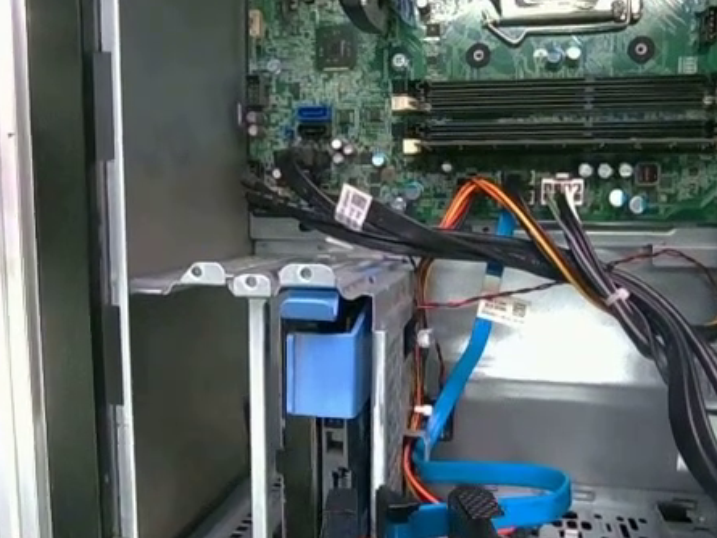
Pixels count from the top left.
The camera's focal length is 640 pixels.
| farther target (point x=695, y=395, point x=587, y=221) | point x=587, y=221 |
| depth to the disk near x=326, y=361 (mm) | 197 |
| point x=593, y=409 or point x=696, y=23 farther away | point x=593, y=409 |
